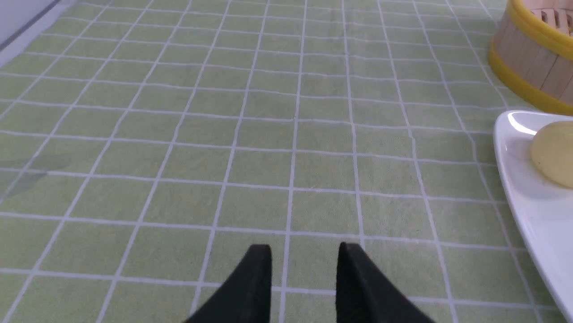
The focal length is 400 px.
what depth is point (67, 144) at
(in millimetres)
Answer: 307 mm or so.
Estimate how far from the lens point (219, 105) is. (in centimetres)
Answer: Its depth is about 35.1 cm.
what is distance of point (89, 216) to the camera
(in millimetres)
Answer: It's about 259 mm away.
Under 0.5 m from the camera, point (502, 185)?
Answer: Yes.
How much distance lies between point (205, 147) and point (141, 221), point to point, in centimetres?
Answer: About 7.9 cm apart.
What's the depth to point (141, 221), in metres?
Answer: Somewhere near 0.258 m.
